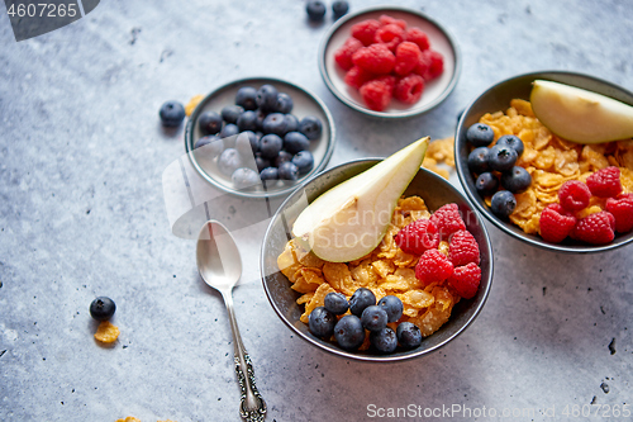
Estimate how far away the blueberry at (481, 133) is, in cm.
60.8
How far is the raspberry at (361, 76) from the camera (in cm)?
65.2
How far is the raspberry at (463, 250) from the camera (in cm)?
56.4
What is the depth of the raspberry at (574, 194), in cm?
58.3
